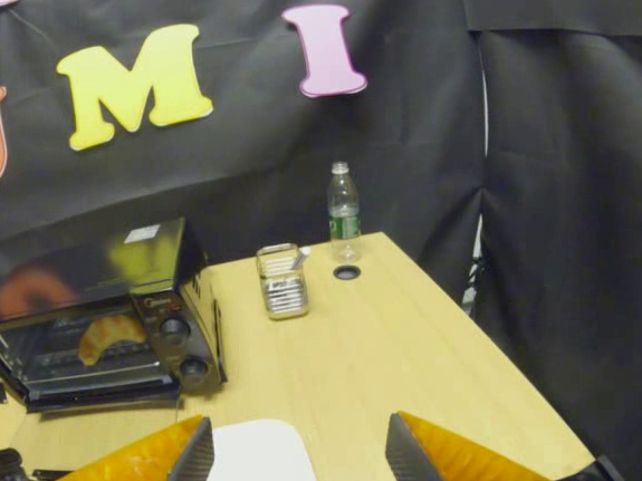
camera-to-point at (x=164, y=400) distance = 16.3 inches
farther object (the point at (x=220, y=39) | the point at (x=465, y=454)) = The point at (x=220, y=39)
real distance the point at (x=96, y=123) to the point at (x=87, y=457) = 30.8 inches
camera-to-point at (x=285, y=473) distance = 12.2 inches
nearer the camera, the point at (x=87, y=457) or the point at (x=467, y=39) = The point at (x=87, y=457)
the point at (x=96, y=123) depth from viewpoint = 26.9 inches
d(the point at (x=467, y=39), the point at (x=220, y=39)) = 26.3 inches
